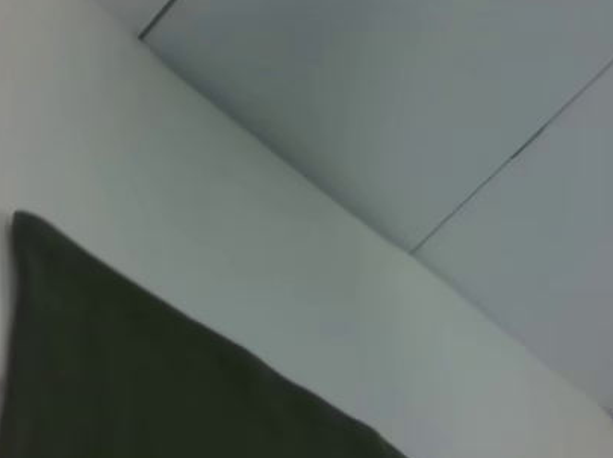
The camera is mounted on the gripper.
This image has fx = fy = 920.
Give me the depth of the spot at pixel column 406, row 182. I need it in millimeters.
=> It's about 935 mm away.
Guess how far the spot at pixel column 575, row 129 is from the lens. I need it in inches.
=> Roughly 36.9 in.
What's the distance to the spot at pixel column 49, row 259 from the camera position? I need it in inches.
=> 15.1 in or so.
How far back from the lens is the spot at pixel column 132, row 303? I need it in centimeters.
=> The camera is 41.1 cm from the spot at pixel column 132, row 303.
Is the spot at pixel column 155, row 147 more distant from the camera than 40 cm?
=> Yes.
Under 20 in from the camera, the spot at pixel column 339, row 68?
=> No.
